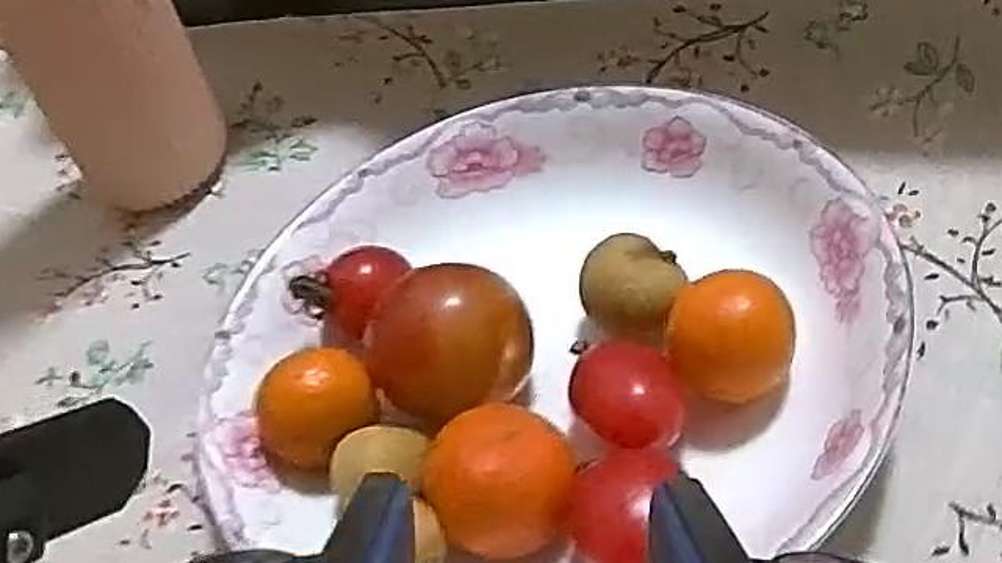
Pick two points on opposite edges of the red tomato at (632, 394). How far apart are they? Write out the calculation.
True size: about 2.7 cm
Edge pixels: (569, 394), (684, 394)
Size in pixels = 684 - 569 = 115 px
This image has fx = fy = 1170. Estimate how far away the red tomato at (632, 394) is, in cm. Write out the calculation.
Depth = focal length * true size / size in pixels = 1170 * 2.7 / 115 = 27.5 cm
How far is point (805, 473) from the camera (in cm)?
25.6
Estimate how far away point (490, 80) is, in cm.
40.5
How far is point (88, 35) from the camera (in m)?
0.348
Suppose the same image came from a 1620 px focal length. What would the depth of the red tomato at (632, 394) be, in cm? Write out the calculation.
Depth = focal length * true size / size in pixels = 1620 * 2.7 / 115 = 38.0 cm
